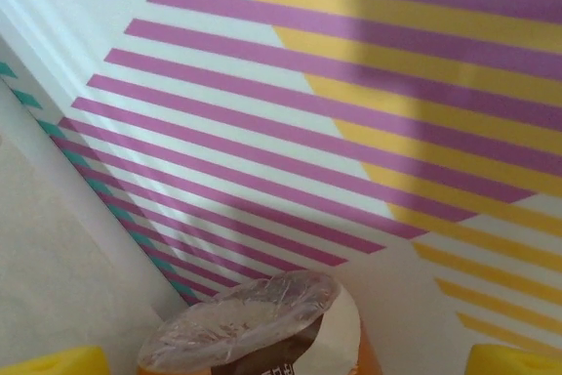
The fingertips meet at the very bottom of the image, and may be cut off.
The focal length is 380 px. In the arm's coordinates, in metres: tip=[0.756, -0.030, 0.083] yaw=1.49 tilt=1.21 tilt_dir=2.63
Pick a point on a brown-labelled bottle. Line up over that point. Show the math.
Brown-labelled bottle: pixel (260, 347)
Spot straight below the gripper: (286, 366)
Error right in the image ≈ -0.016 m
Error up in the image ≈ 0.001 m
Image right, in the arm's axes = (cos(yaw), sin(yaw)) = (cos(1.49), sin(1.49)) = (0.081, 0.997)
Image up, in the arm's axes = (-sin(yaw), cos(yaw)) = (-0.997, 0.081)
Move = error right × image right + error up × image up = -0.016 × (0.081, 0.997) + 0.001 × (-0.997, 0.081) = (-0.002, -0.016) m
New position = tip + move = (0.756, -0.030) + (-0.002, -0.016) = (0.754, -0.046) m
Distance to move = √((-0.002)² + (-0.016)²) = 0.016 m
Lined up before the move (within 0.02 m)? 0.016 < 0.02, so yes
